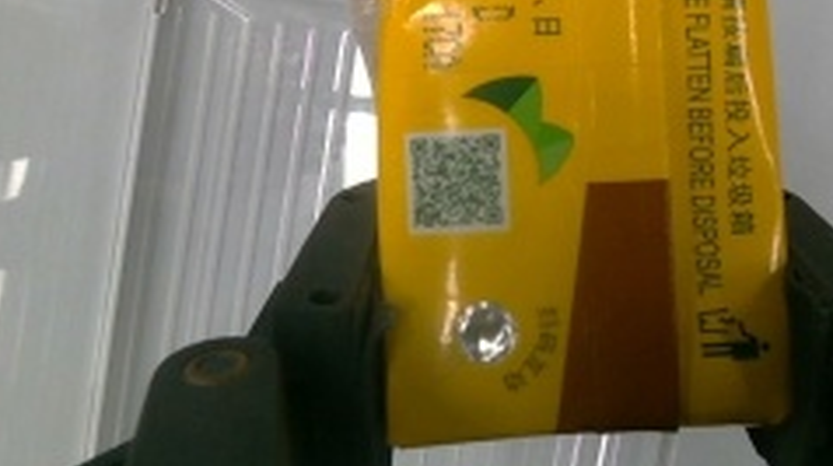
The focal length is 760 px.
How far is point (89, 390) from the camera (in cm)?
22.6
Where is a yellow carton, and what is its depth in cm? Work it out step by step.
Location: (582, 211)
Edge pixels: (382, 131), (774, 112)
Span in the image = √((774 - 382)² + (131 - 112)²) = 392 px
Physical span ≈ 4.2 cm
Distance from the camera = focal length × physical span / span in the image = 760 × 4.2 / 392 = 8.1 cm
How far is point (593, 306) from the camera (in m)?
0.08
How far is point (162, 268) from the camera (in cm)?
22.5
